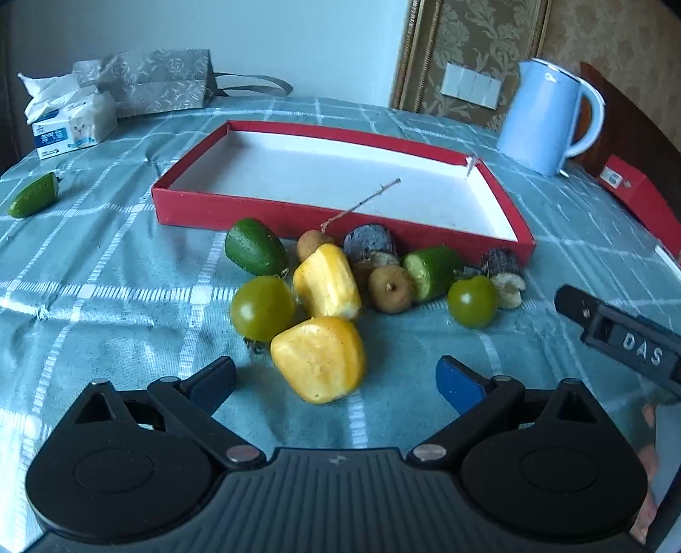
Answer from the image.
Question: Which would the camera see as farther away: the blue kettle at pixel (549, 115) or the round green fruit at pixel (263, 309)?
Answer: The blue kettle

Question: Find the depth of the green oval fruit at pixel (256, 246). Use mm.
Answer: 194 millimeters

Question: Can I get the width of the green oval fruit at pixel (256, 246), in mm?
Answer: 31 millimeters

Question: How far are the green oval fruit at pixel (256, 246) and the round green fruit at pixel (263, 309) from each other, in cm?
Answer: 5.7 centimeters

